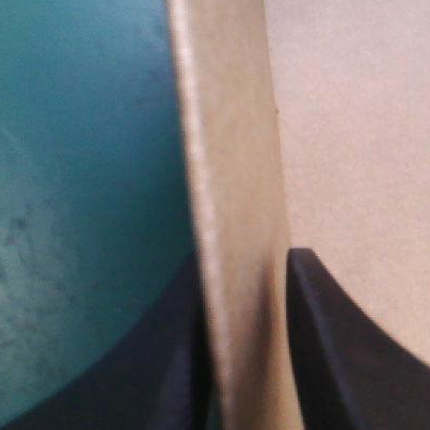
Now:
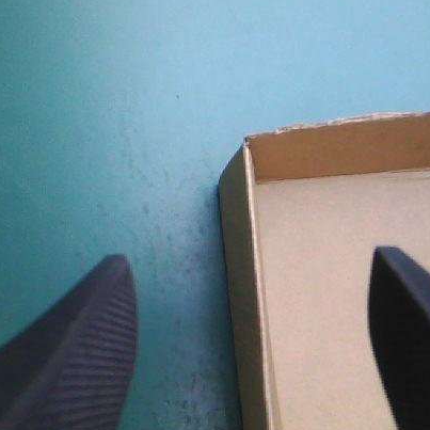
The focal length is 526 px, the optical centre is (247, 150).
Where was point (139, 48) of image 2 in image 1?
out of view
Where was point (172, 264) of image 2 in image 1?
[106, 87]
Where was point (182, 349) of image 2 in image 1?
[137, 226]
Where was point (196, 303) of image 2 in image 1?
[155, 153]
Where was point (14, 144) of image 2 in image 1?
out of view
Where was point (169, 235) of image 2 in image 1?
[95, 35]
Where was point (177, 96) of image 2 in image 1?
out of view
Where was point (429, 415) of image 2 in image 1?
on the gripper
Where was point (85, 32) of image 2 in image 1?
out of view
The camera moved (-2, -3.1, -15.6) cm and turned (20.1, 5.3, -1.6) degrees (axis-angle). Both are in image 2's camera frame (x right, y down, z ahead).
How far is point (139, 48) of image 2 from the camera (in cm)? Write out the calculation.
Same point in image 1: out of view, so can't triangulate
Estimated depth ≈ 36.0 cm
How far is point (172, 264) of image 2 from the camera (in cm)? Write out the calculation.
Same point in image 1: (106, 87)
Lens distortion: small
Corrected for the turn = (106, 87) rotated by (-20.1, -5.3, 1.6) degrees = (48, 270)
Parallax in x = 48 − 172 = -124 px
Pixels from centre = 48 − 247 = -199 px
Depth = (focal length × move right − pixels from centre × move ahead) / parallax = (526 × (-2) − (-199) × (-15.6)) / (-124) = (-1052 − 3104.4) / (-124) = -4156.4 / (-124) = 33.5 cm
